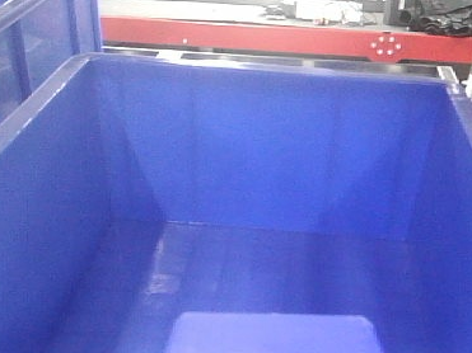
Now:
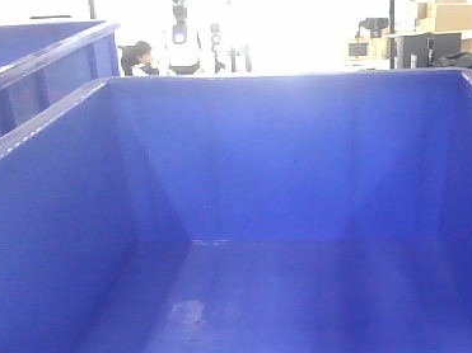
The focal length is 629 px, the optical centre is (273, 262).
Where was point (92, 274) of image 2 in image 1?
[68, 263]
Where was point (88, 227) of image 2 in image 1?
[65, 217]
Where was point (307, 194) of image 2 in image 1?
[284, 187]
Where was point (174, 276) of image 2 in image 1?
[149, 261]
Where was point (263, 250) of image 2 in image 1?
[237, 238]
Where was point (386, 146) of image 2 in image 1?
[365, 148]
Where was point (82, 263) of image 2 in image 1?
[58, 255]
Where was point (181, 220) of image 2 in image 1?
[157, 200]
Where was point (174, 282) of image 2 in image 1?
[148, 269]
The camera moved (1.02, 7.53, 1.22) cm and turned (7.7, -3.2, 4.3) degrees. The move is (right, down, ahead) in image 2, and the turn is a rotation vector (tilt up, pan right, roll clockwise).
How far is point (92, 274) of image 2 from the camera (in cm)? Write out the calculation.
Match in image 1: (68, 263)
Lens distortion: small
Corrected for the turn = (68, 263) rotated by (-7.7, 3.2, -4.3) degrees = (108, 361)
Disparity in y = 361 - 274 = 87 px
Pixels from centre = 361 - 262 = 99 px
Depth = (focal length * move down - pixels from centre * move ahead) / disparity = (629 * 7.53 - 99 * 1.22) / 87 = (4736.37 - 120.78) / 87 = 4615.59 / 87 = 53.1 cm
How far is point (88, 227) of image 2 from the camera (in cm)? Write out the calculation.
Match in image 1: (65, 217)
Lens distortion: small
Corrected for the turn = (65, 217) rotated by (-7.7, 3.2, -4.3) degrees = (104, 316)
Disparity in y = 316 - 227 = 89 px
Pixels from centre = 316 - 262 = 54 px
Depth = (focal length * move down - pixels from centre * move ahead) / disparity = (629 * 7.53 - 54 * 1.22) / 89 = (4736.37 - 65.88) / 89 = 4670.49 / 89 = 52.5 cm
